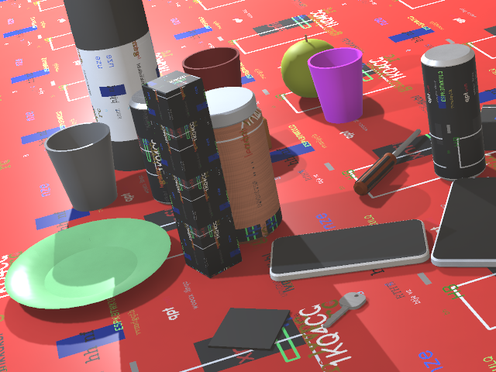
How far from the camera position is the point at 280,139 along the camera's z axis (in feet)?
4.178

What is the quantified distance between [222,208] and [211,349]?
15.0 centimetres

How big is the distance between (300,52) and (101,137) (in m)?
0.287

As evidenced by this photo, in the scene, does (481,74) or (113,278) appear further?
(481,74)

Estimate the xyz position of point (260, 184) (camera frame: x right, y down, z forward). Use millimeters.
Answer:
(12, -2, 1038)

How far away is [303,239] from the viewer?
1034mm

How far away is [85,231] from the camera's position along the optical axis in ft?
3.691

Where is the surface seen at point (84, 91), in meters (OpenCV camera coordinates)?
(-0.239, -0.138, 1.557)

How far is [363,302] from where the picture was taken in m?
0.928

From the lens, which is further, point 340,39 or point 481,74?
point 340,39

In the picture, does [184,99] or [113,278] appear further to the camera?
[113,278]

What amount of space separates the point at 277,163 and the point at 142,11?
0.235 metres

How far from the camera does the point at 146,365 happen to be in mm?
908

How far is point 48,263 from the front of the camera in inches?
42.94

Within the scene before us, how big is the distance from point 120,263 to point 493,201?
0.373 meters

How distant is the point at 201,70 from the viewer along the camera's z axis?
1289 mm

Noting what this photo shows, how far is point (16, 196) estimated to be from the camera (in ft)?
4.171
